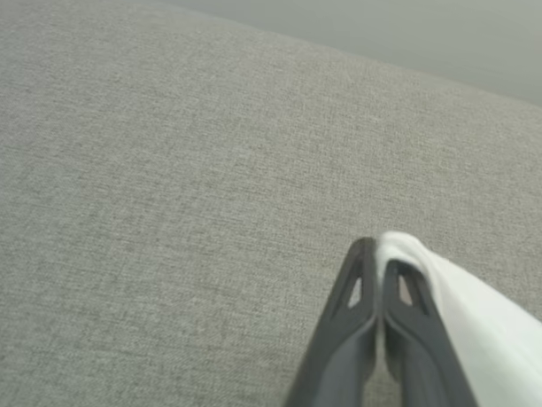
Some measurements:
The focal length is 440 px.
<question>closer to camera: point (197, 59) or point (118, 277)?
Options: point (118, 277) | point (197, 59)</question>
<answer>point (118, 277)</answer>
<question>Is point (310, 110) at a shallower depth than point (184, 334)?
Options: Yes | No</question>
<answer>No</answer>
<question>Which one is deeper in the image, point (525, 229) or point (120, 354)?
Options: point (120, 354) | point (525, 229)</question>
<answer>point (525, 229)</answer>
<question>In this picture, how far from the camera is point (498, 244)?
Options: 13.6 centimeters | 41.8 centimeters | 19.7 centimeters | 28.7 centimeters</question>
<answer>19.7 centimeters</answer>
